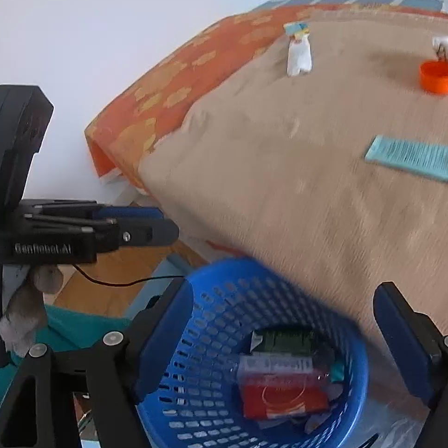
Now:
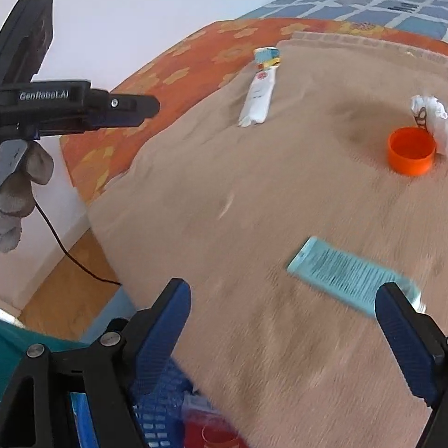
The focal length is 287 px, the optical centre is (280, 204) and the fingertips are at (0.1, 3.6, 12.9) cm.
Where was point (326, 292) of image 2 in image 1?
[402, 169]
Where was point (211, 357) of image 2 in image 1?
[308, 244]
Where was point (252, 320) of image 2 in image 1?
[342, 203]
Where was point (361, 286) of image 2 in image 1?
[430, 158]
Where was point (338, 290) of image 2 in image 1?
[412, 164]
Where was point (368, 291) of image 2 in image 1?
[437, 161]
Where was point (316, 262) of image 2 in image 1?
[388, 150]
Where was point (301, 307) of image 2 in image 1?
[384, 184]
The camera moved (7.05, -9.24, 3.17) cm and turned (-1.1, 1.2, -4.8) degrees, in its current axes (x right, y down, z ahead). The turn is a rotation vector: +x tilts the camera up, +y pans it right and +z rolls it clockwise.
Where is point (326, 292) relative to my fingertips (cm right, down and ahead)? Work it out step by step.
In image 1: (402, 169)
Lens distortion: noticeable, but triangulation still works here
Corrected for the turn = (402, 169) rotated by (1.1, -1.2, 4.8) degrees = (398, 174)
Shift in y = 174 - 292 = -118 px
Pixels from centre = 174 - 204 = -30 px
Depth = (focal length * move down - pixels from centre * move ahead) / shift = (287 * (-9.24) - (-30) * 3.17) / (-118) = (-2651.88 - (-95.1)) / (-118) = -2556.78 / (-118) = 21.7 cm
Right of the camera ~ 3.6 cm
Down from the camera ~ 6.9 cm
From the fingertips = (right, down, depth) - fingertips = (3.6, 6.9, 21.7) - (0.1, 3.6, 12.9) = (3.5, 3.3, 8.8) cm
Between the fingers? no
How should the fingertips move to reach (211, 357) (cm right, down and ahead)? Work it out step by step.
In image 1: (308, 244)
Lens distortion: too large to triangulate
Depth ~ 20.1 cm
Right of the camera ~ -5.5 cm
Down from the camera ~ 12.2 cm
From the fingertips = (right, down, depth) - fingertips = (-5.5, 12.2, 20.1) - (0.1, 3.6, 12.9) = (-5.6, 8.6, 7.2) cm
Between the fingers? no
